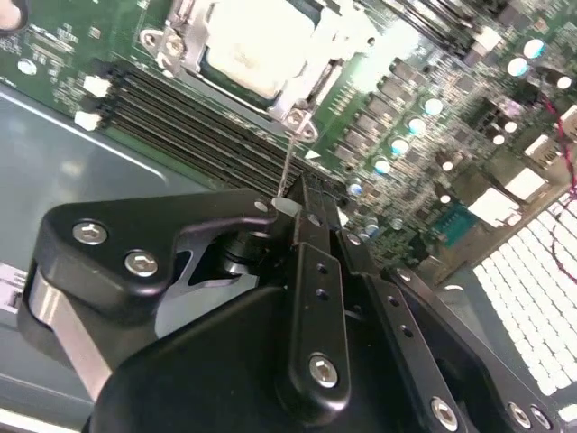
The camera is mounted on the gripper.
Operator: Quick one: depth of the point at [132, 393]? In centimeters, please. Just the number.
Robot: 5.1
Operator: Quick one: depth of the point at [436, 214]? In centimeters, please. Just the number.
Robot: 22.8
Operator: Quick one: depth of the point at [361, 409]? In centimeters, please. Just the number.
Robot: 6.6
